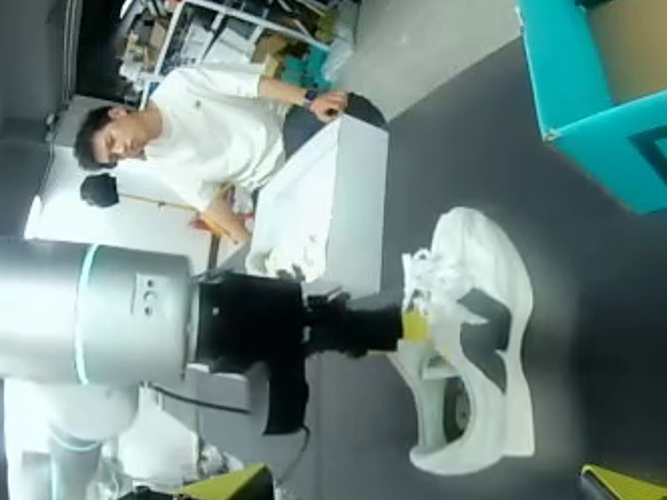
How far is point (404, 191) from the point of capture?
0.646 metres

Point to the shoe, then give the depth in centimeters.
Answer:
[477, 356], 35.9 centimeters

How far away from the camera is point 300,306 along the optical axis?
31.2 cm

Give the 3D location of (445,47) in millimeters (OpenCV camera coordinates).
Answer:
(526, -1104, 2038)

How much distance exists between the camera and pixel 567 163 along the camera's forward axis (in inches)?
15.57

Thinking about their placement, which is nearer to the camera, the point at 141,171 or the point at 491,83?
the point at 491,83

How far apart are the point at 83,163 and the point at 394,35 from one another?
2081 mm

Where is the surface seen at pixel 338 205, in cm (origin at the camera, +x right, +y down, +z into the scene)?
(0.6, -6.5, 63.0)

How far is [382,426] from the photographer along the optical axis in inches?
22.63

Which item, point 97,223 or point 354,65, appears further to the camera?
point 97,223

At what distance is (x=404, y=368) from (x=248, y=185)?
4.525 ft

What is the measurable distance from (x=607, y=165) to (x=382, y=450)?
0.488 meters

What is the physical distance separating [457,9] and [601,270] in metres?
2.233

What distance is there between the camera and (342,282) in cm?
60.8

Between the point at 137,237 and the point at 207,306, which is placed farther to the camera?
the point at 137,237

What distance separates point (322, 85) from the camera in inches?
129.85

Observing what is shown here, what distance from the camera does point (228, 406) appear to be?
4.241 ft

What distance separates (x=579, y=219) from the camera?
0.369 meters
